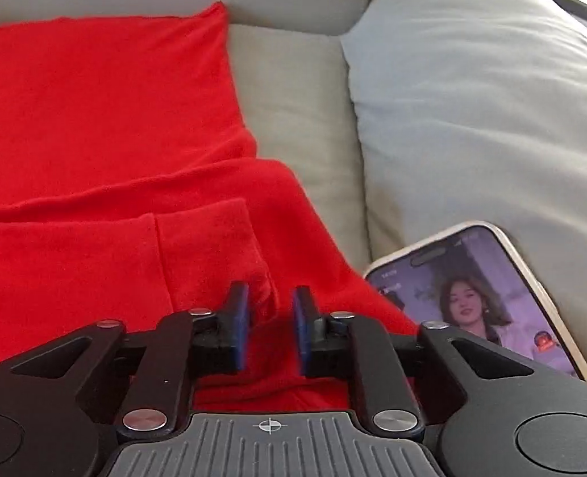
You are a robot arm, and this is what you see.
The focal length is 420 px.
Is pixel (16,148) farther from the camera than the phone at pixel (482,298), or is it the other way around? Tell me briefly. Looks like pixel (16,148).
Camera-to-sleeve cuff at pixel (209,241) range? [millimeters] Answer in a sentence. The camera is 171 mm from the sleeve cuff at pixel (209,241).
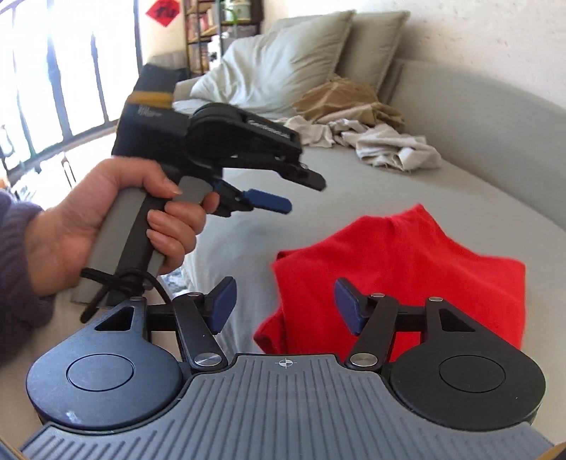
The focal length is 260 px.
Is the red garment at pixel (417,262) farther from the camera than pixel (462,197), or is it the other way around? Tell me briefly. Looks like pixel (462,197).
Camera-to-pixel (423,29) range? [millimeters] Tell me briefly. The camera is 607 mm from pixel (423,29).
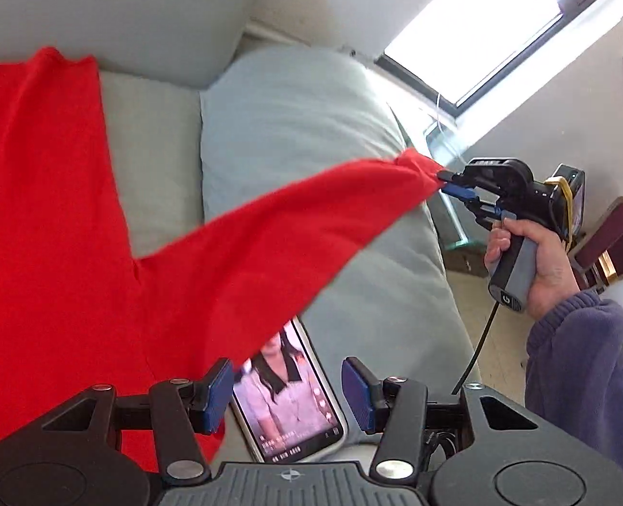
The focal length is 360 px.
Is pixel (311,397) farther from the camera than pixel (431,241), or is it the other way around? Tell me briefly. Looks like pixel (431,241).
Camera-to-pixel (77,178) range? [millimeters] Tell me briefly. The camera is 300 mm from pixel (77,178).
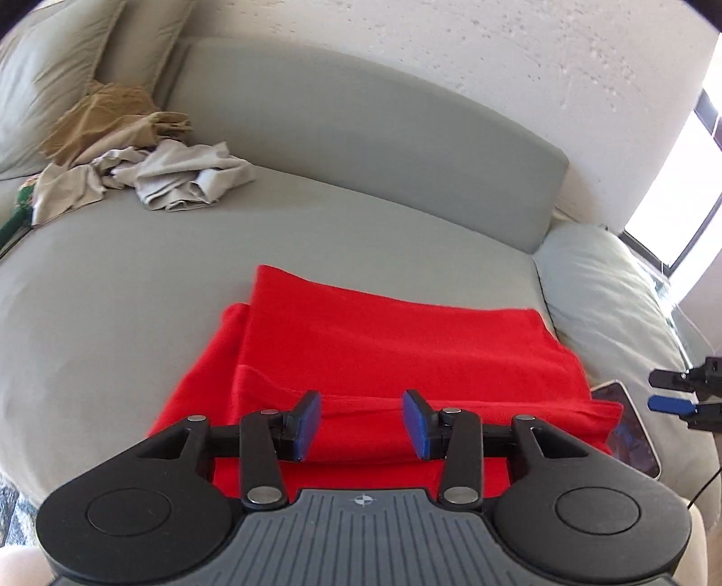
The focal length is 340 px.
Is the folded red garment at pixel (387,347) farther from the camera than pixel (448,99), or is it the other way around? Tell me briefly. Looks like pixel (448,99).
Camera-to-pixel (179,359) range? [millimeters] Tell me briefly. The camera is 233 mm from pixel (179,359).
